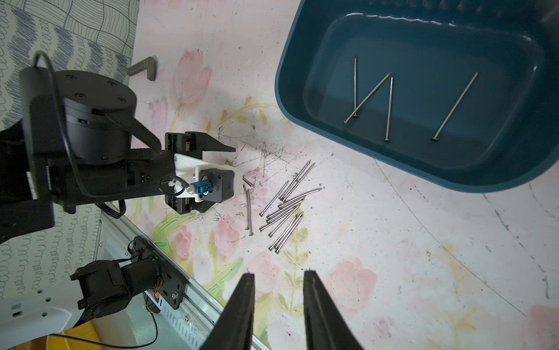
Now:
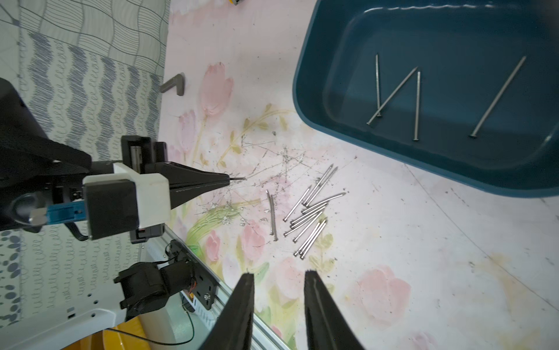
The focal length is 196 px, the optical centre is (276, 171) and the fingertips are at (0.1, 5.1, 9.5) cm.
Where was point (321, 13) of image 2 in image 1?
[305, 11]
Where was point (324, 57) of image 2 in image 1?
[306, 54]
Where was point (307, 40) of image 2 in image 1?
[291, 35]
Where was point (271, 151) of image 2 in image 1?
[249, 145]
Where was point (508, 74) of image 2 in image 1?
[464, 86]
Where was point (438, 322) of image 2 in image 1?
[399, 307]
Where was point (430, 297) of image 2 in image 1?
[393, 284]
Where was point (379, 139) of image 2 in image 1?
[354, 138]
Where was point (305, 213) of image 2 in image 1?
[282, 207]
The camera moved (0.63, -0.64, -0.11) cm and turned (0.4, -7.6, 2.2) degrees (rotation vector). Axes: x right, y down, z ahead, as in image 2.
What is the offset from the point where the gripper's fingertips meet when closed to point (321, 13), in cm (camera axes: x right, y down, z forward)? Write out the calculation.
Same point in image 1: (305, 11)
Lens distortion: small
Without the rotation = (305, 11) rotated by (-0.4, 7.6, -2.2) degrees = (326, 7)
Shift in y = 7 - 13 = -6 px, too small to triangulate
Depth by eye ≈ 22.2 cm
Right of the camera ≈ 5.1 cm
Down from the camera ≈ -16.6 cm
From the fingertips = (right, down, depth) - fingertips = (5.1, -16.6, 22.2) - (0.1, 5.1, 9.5) = (5.0, -21.7, 12.7) cm
Would closing now pinch that exact spot? no
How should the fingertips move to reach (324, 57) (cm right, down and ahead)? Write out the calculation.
Same point in image 1: (306, 54)
Lens distortion: small
Without the rotation = (306, 54) rotated by (-0.4, 7.6, -2.2) degrees = (328, 51)
Shift in y = 51 - 57 = -6 px, too small to triangulate
Depth by eye ≈ 25.6 cm
Right of the camera ≈ 6.2 cm
Down from the camera ≈ -13.8 cm
From the fingertips = (right, down, depth) - fingertips = (6.2, -13.8, 25.6) - (0.1, 5.1, 9.5) = (6.1, -18.9, 16.1) cm
Would closing now pinch that exact spot? no
